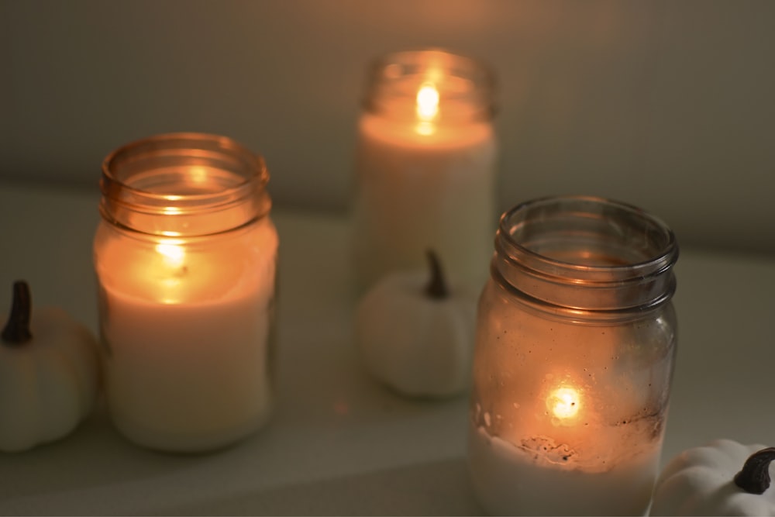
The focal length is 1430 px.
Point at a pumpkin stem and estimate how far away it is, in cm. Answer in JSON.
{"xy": [436, 278], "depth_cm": 67.5}
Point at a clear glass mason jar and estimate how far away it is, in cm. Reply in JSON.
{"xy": [187, 291], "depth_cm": 60.3}
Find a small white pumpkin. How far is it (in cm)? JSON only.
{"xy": [417, 333], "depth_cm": 66.3}
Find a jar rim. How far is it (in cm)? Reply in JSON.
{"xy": [585, 254], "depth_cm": 61.3}
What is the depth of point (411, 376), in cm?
66.1
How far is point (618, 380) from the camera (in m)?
0.565
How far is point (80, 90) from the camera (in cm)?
80.2
